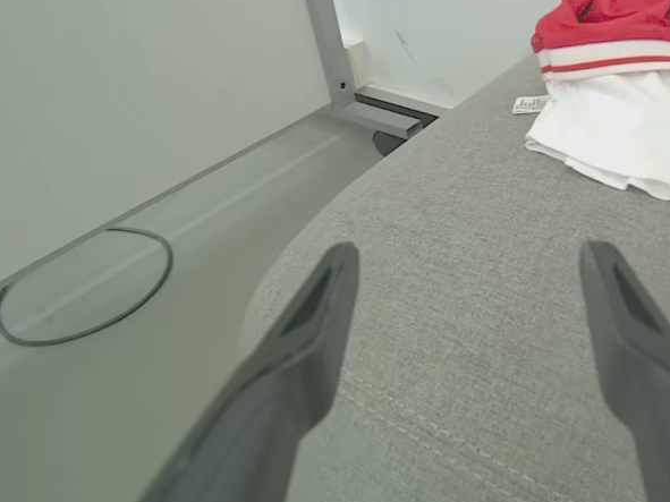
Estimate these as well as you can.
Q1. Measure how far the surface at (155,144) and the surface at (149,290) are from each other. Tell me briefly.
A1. Roughly 21.6 cm.

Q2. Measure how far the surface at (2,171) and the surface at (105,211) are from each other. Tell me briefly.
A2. Roughly 13.6 cm.

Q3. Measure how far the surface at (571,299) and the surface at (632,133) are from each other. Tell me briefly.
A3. Roughly 10.9 cm.

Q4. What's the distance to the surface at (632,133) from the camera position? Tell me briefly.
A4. The depth is 26.8 cm.

